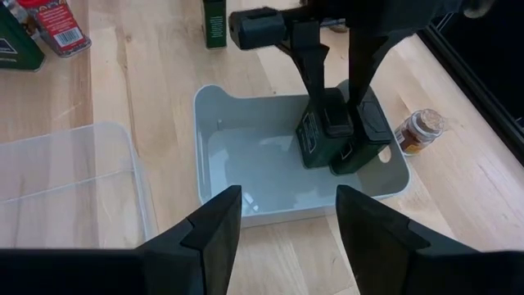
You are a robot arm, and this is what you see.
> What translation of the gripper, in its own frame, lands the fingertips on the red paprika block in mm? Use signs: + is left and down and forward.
[273, -73, 275]
